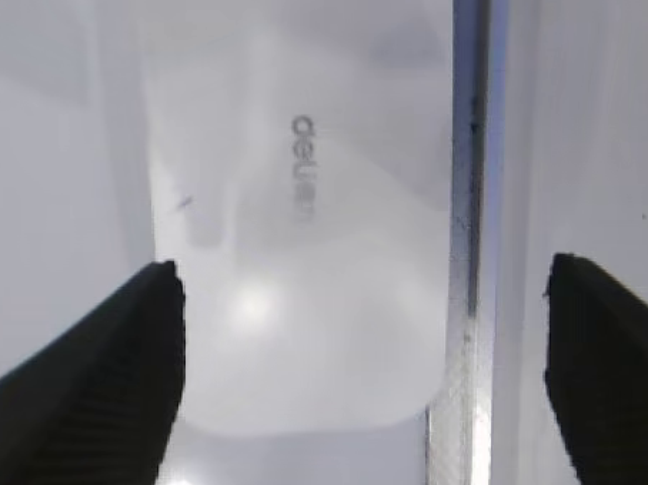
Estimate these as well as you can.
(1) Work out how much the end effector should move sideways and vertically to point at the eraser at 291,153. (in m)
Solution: 0.015 meters to the left, then 0.013 meters up
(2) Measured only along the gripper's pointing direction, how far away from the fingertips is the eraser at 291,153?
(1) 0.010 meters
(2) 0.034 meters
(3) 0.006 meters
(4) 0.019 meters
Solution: 2
